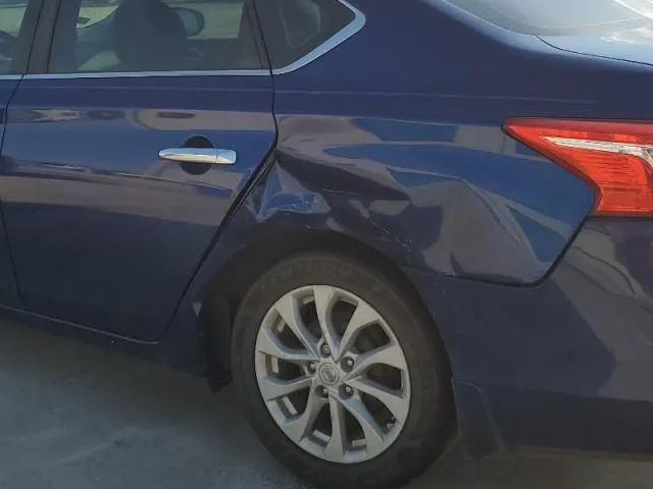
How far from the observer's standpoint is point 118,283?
3342 mm

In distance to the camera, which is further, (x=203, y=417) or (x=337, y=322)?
(x=203, y=417)

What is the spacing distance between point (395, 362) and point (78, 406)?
4.32ft

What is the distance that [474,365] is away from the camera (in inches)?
106

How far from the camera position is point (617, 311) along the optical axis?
2.50 metres

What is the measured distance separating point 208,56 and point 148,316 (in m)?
0.80

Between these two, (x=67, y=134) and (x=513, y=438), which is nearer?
(x=513, y=438)

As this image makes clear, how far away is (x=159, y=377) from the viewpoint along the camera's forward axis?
3950 mm

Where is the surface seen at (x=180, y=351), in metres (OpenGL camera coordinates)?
(-0.43, -0.32, -3.29)

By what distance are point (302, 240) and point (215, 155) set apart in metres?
0.35

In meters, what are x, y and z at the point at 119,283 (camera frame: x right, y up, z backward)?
(-0.62, -0.12, -3.34)

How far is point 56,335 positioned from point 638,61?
2091 mm

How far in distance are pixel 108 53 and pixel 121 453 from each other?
4.00ft

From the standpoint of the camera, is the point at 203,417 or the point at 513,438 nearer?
the point at 513,438

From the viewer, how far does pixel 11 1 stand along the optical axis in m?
3.67

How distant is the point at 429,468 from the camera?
3.05 metres

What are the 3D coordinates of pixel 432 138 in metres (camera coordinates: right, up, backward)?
(0.25, 0.26, -2.65)

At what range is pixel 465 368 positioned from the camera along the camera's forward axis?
8.91ft

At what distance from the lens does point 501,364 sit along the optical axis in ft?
8.72

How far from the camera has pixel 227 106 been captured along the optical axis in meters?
3.02

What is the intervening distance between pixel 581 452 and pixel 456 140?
2.62 feet
